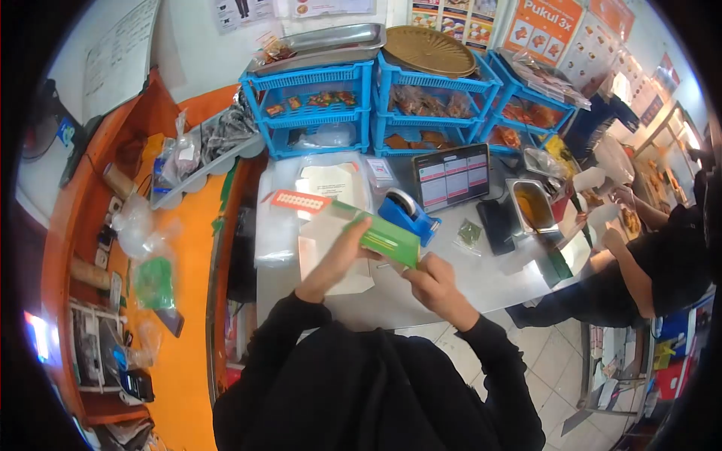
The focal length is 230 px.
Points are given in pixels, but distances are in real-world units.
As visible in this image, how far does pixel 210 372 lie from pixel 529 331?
1.71 meters

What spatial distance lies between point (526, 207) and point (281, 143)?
826mm

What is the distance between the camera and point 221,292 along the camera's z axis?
558 millimetres

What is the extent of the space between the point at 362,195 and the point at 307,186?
140 mm

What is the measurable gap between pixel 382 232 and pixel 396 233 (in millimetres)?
19

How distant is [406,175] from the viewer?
2.101 ft

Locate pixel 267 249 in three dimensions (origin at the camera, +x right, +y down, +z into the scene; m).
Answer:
(-0.250, 0.056, 0.528)

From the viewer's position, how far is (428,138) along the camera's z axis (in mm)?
729

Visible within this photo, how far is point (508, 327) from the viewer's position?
1189mm

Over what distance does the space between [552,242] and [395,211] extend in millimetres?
539

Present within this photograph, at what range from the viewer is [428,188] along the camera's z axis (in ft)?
1.92

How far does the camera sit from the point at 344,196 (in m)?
0.56

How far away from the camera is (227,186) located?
2.115 ft

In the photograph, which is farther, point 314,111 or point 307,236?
point 314,111

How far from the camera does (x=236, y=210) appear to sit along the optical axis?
0.68 m

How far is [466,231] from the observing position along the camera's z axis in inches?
23.82

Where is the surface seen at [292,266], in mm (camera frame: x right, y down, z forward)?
(-180, 95, 516)

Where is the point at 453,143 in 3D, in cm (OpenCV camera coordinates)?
(28.9, -28.2, 71.8)

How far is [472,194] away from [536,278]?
1.061 ft
